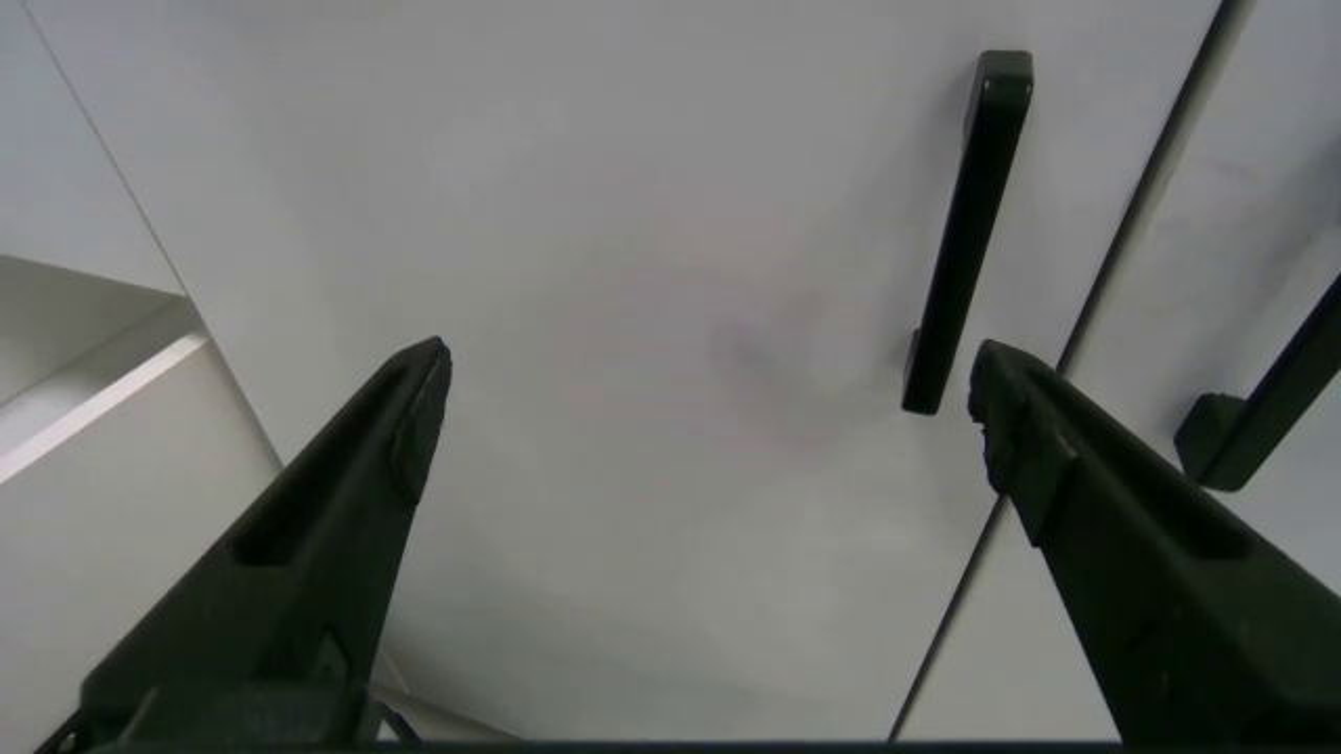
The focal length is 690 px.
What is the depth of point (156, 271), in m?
0.340
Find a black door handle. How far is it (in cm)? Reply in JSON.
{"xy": [1002, 80], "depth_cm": 15.3}
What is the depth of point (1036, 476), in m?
0.101
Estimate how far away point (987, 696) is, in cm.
30.6
